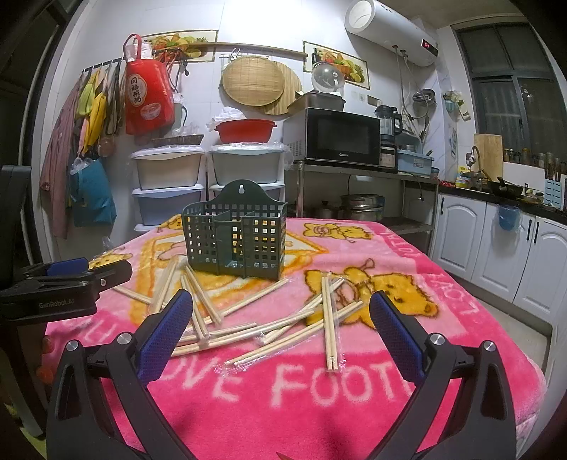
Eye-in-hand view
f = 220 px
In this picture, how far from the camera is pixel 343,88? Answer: 129.6 cm
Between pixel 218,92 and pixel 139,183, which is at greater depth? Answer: pixel 218,92
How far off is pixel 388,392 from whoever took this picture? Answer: 13.7 cm
